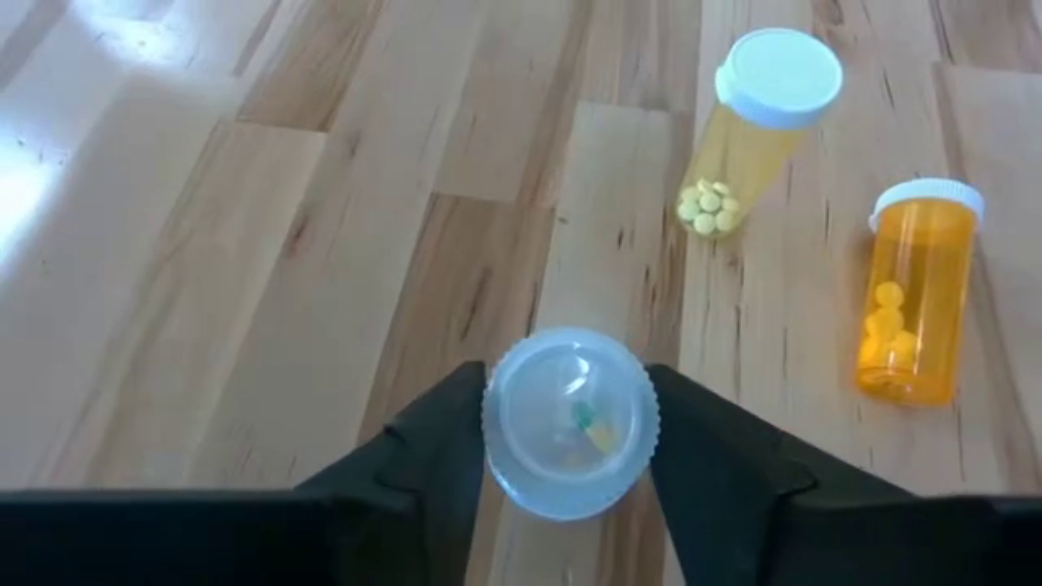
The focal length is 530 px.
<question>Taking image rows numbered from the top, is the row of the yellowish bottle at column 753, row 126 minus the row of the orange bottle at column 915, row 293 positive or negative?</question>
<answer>Negative.</answer>
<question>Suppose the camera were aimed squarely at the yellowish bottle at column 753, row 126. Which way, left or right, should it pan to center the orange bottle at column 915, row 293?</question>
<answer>Right.</answer>
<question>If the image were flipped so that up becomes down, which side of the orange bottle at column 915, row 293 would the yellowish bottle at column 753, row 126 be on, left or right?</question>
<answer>Left.</answer>
